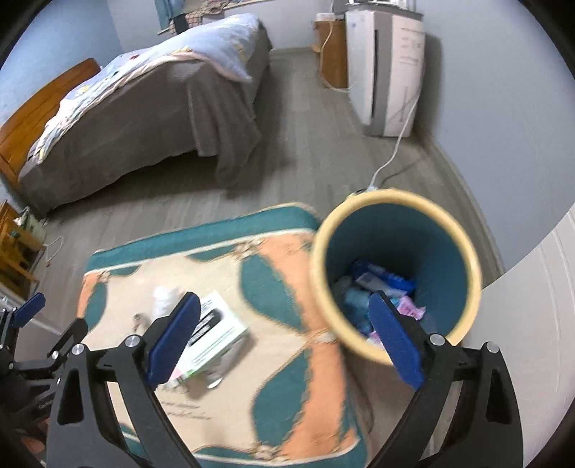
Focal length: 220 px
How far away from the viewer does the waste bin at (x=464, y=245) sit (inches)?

10.2

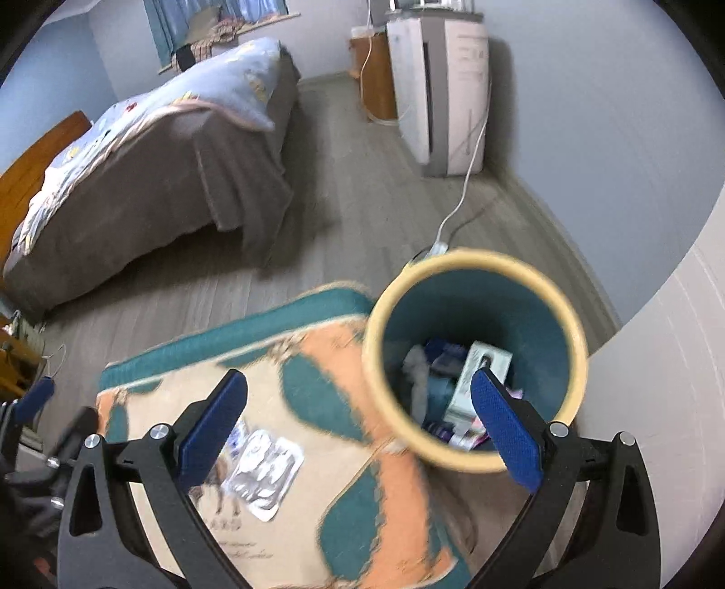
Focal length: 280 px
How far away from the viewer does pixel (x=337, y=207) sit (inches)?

34.0

